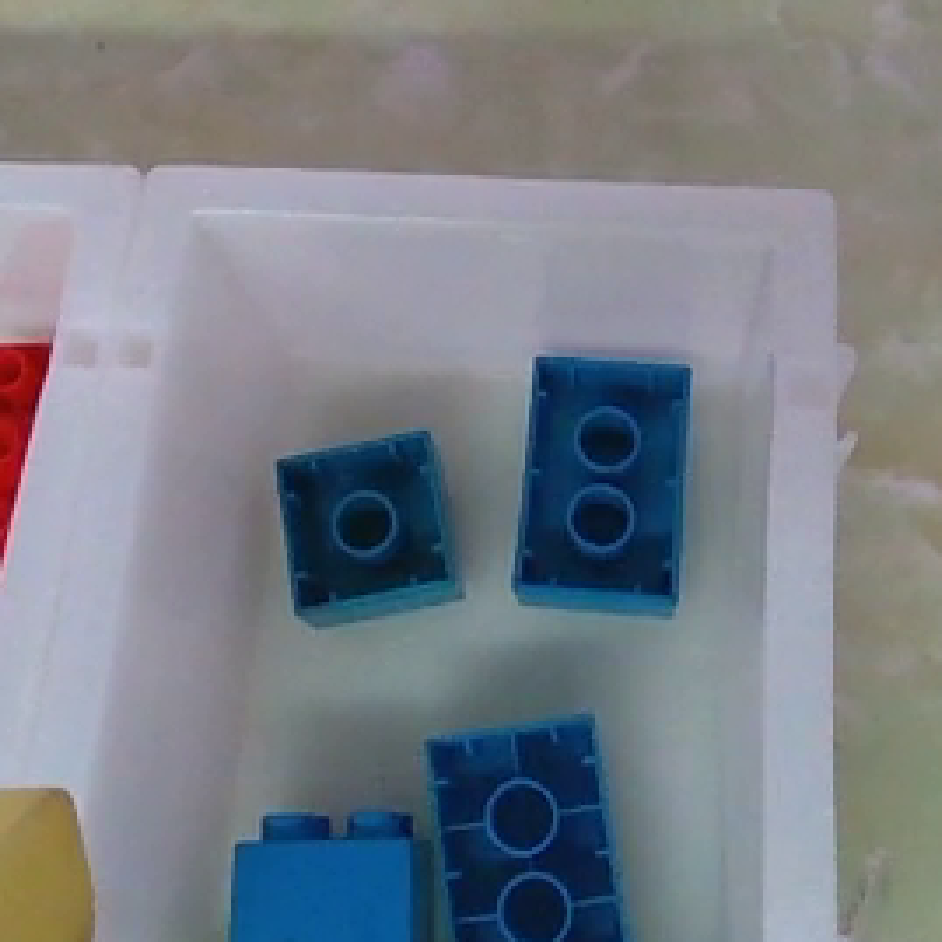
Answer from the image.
Input: If the glossy blue studded brick at <611, 421> should be pushed away from the red lego at <12, 362>, do the fingers go on its right or left side in the camera image?
[A] left
[B] right
Output: [A] left
Input: Picture this frame reflected across its horizontal center line. On which side of the glossy blue studded brick at <611, 421>, right or left, does the red lego at <12, 362> land?
[A] left
[B] right
Output: [A] left
